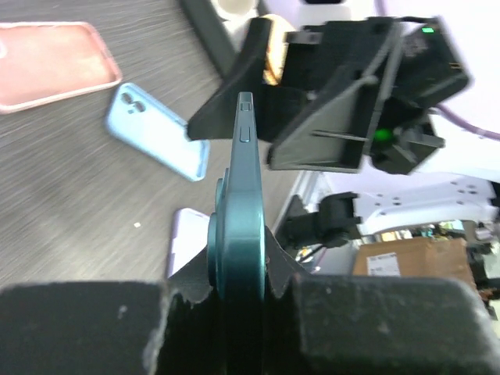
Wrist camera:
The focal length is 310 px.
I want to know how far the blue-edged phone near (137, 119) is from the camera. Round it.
Depth: 39 centimetres.
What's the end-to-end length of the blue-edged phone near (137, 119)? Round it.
close to 15 centimetres
